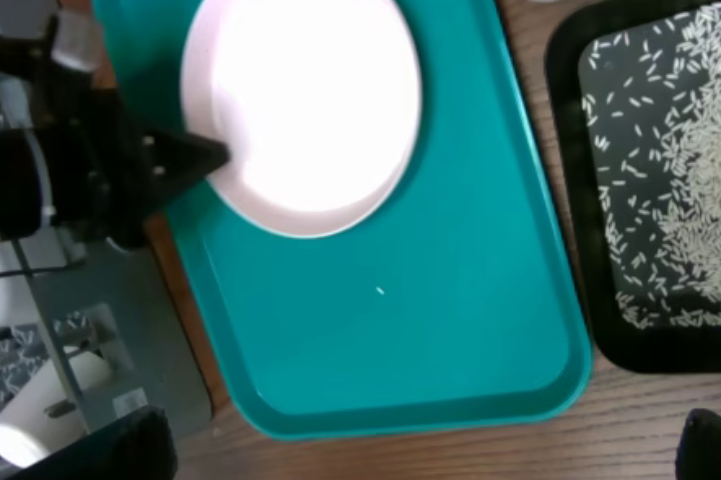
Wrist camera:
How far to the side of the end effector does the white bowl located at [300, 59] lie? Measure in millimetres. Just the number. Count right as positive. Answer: -85
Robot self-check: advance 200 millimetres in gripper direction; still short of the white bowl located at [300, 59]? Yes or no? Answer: Yes.
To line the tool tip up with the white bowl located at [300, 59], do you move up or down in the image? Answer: up
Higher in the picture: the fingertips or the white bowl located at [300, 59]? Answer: The white bowl located at [300, 59].
